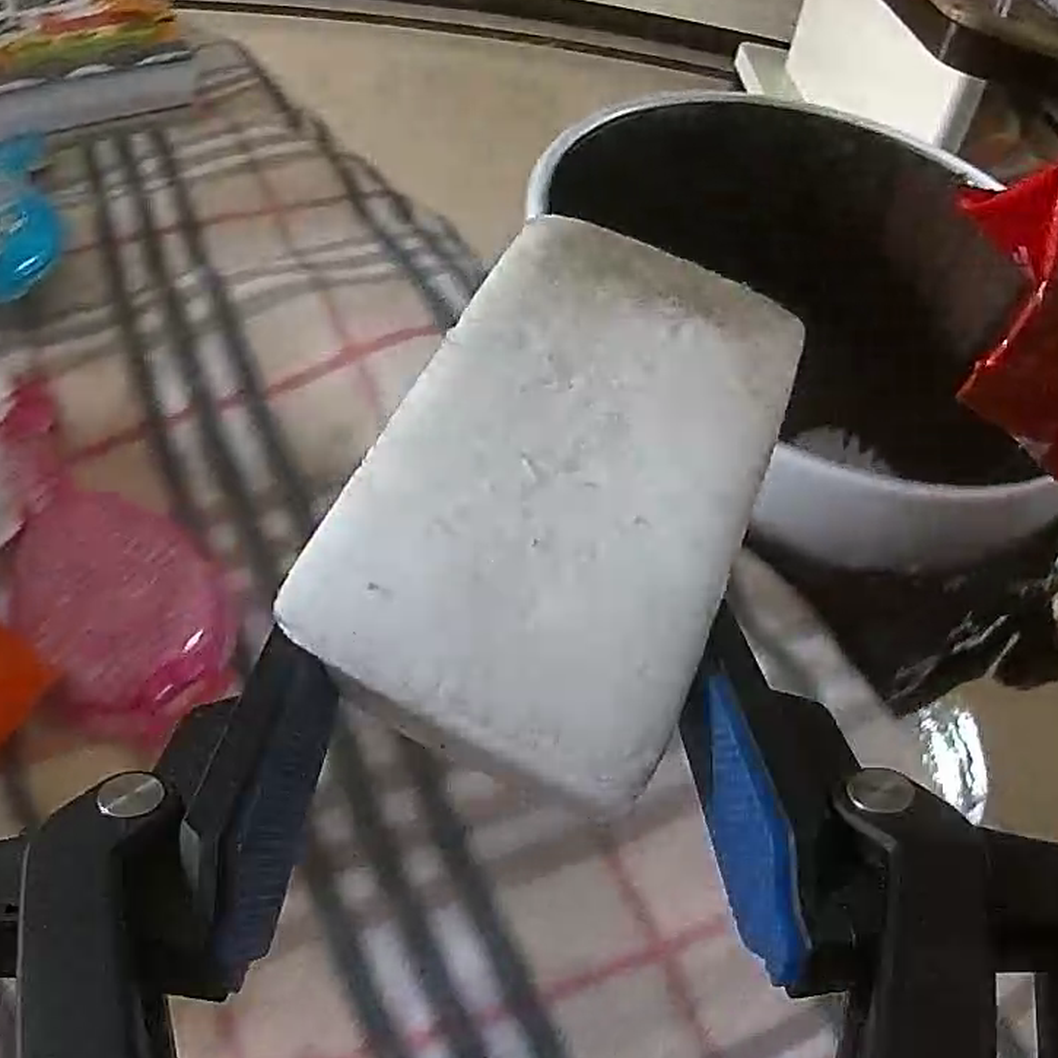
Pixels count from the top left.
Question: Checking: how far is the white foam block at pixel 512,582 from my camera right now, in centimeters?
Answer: Approximately 10.4 centimeters

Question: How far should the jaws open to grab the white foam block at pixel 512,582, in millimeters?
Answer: Approximately 47 millimeters

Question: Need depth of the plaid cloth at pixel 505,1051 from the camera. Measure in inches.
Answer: Approximately 4.8 inches

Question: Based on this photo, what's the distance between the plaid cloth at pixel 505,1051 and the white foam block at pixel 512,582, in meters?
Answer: Approximately 0.090 meters

